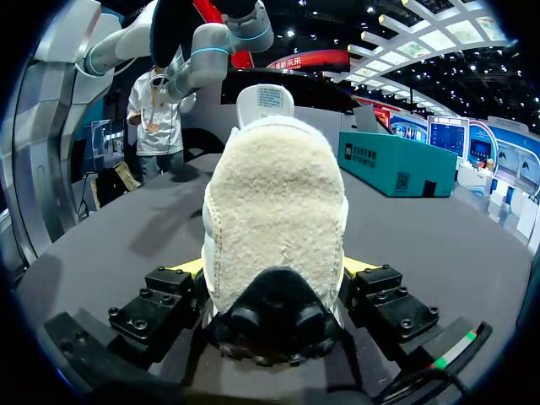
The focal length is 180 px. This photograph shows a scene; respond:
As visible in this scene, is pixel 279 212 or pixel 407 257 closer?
pixel 279 212

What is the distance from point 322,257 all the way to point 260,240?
0.085 feet

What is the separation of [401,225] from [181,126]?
2.88 m

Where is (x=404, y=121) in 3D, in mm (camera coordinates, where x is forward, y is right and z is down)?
(4235, 4156, -2332)

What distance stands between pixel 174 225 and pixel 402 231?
0.33 m

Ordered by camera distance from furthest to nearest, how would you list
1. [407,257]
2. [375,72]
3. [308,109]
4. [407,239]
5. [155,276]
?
[375,72], [308,109], [407,239], [407,257], [155,276]

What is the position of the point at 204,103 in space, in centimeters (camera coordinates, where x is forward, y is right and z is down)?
(227.3, -103.1, -135.0)

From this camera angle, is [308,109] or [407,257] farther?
[308,109]

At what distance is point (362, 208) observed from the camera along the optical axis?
29.4 cm

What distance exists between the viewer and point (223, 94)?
7.368ft

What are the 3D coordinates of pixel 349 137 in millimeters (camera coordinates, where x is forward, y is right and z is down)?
(554, 259, -193)

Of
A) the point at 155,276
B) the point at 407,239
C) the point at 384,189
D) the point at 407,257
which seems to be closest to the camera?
the point at 155,276

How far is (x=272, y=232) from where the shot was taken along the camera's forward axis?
0.219 feet

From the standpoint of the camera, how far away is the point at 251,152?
6.8 cm

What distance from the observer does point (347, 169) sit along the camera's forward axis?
1.917 ft

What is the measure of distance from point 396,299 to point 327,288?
3.2 centimetres

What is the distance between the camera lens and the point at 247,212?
68 millimetres

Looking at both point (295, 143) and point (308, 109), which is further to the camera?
point (308, 109)

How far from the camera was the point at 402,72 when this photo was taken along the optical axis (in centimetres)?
383.4

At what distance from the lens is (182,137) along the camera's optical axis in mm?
2355

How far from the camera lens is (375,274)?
71mm

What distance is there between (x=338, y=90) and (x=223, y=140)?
6.153ft

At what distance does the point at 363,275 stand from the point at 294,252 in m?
0.04
